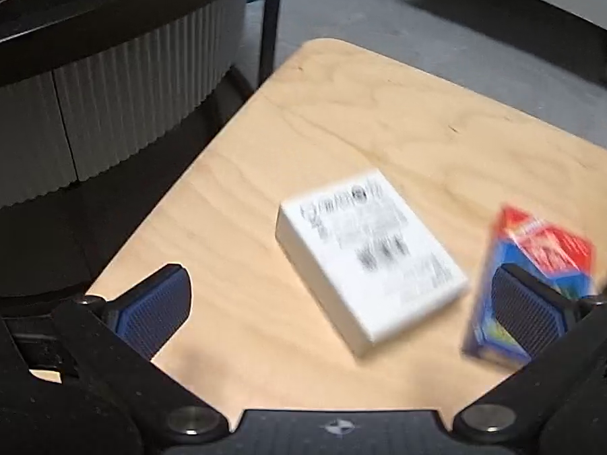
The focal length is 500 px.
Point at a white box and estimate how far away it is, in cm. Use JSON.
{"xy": [376, 271], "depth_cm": 21.0}
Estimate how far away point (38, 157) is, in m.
0.360
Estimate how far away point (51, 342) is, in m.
0.082
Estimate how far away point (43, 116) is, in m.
0.340
